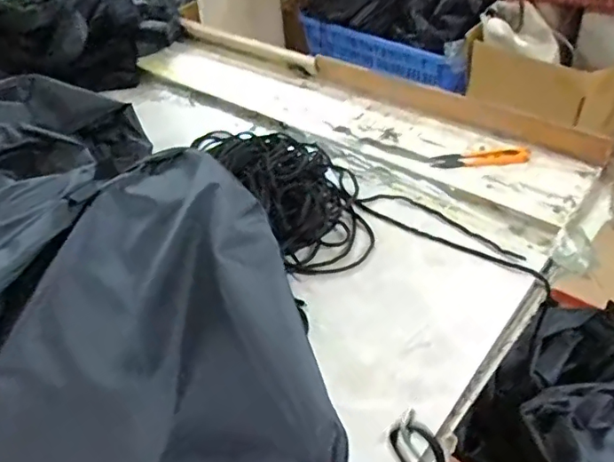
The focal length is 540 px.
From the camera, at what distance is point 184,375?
0.36 meters

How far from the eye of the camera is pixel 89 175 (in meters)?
0.51

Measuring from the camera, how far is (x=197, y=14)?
5.323 ft

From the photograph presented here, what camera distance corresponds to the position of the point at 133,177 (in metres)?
0.50

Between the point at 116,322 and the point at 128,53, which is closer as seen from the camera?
the point at 116,322

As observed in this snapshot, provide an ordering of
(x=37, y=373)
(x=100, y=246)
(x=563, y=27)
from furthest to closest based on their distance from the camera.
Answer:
(x=563, y=27) → (x=100, y=246) → (x=37, y=373)

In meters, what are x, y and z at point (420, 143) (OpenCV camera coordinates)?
(0.127, -0.098, 0.602)

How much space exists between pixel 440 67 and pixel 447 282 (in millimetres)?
1083

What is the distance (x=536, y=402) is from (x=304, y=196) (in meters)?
0.46

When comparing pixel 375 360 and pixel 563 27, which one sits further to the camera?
pixel 563 27

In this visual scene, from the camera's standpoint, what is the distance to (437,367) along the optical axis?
1.354ft

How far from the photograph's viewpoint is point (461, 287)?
470mm

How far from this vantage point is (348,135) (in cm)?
62.3

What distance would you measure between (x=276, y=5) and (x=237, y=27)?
7.64 inches

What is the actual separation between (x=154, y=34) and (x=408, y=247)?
0.53 metres

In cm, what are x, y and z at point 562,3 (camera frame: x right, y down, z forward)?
(62.2, -55.0, 130.5)

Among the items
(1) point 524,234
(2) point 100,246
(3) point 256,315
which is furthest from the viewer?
(1) point 524,234

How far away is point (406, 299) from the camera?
464 millimetres

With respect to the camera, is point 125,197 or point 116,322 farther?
point 125,197

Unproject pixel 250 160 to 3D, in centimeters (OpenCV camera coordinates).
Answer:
(-5.8, -7.2, 54.9)

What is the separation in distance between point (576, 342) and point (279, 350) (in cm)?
63.5

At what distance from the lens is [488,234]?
1.679ft

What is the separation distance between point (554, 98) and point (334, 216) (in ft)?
3.24
